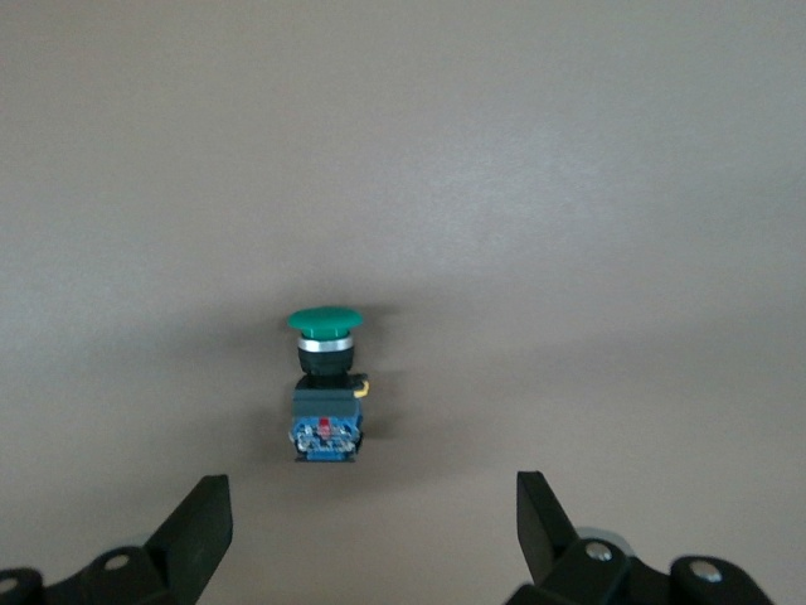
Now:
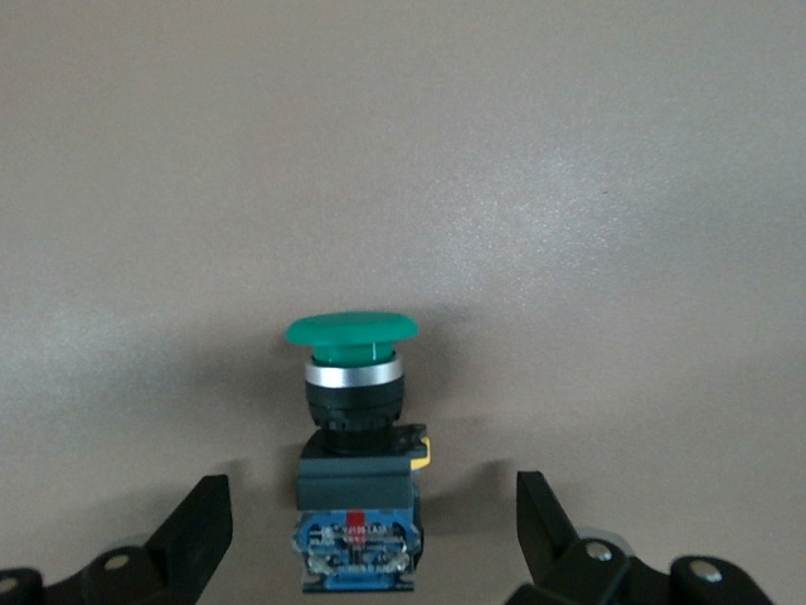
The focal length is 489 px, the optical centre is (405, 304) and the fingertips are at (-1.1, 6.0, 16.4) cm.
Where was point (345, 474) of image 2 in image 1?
[319, 398]
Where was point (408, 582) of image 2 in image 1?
[352, 457]
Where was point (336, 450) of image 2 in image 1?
[315, 385]
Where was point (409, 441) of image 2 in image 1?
[355, 382]
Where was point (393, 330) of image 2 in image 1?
[348, 321]
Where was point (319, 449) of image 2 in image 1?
[305, 384]
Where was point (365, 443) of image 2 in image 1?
[331, 381]
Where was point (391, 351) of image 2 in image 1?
[346, 332]
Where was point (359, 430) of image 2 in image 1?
[327, 375]
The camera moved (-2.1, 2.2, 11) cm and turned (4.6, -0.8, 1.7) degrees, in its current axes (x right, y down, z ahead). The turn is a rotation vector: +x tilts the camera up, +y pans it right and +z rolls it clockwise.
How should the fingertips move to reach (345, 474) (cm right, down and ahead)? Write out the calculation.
In image 1: (319, 398)
Lens distortion: small
Corrected for the turn = (319, 398) rotated by (-4.6, 0.8, -1.7) degrees = (328, 442)
Disparity in y = 442 - 474 = -32 px
Pixels from centre = 442 - 304 = 138 px
Depth = (focal length × move down - pixels from centre × move ahead) / disparity = (489 × 2.2 - 138 × 11) / (-32) = (1075.8 - 1518) / (-32) = -442.2 / (-32) = 13.8 cm
Right of the camera = (x - centre x) × depth / focal length = (345 - 405) × 13.8 / 489 = -1.7 cm
Down from the camera = (y - centre y) × depth / focal length = (474 - 304) × 13.8 / 489 = 4.8 cm
Offset = (right, down, depth) - fingertips = (-1.7, 4.8, 13.8) - (-1.1, 6.0, 16.4) = (-0.6, -1.2, -2.6) cm
Between the fingers? maybe
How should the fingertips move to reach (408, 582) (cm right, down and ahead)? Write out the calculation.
In image 1: (352, 457)
Lens distortion: small
Corrected for the turn = (352, 457) rotated by (-4.6, 0.8, -1.7) degrees = (363, 503)
Disparity in y = 503 - 582 = -79 px
Pixels from centre = 503 - 304 = 199 px
Depth = (focal length × move down - pixels from centre × move ahead) / disparity = (489 × 2.2 - 199 × 11) / (-79) = (1075.8 - 2189) / (-79) = -1113.2 / (-79) = 14.1 cm
Right of the camera = (x - centre x) × depth / focal length = (408 - 405) × 14.1 / 489 = 0.1 cm
Down from the camera = (y - centre y) × depth / focal length = (582 - 304) × 14.1 / 489 = 8.0 cm
Offset = (right, down, depth) - fingertips = (0.1, 8.0, 14.1) - (-1.1, 6.0, 16.4) = (1.2, 2.0, -2.3) cm
Between the fingers? no
